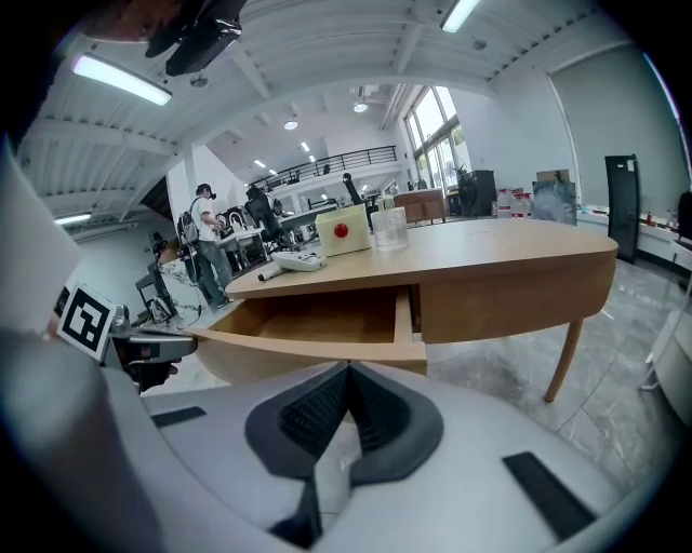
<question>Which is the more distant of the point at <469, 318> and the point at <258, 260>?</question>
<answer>Farther: the point at <258, 260></answer>
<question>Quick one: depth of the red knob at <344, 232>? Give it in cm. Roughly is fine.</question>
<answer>Approximately 34 centimeters.</answer>
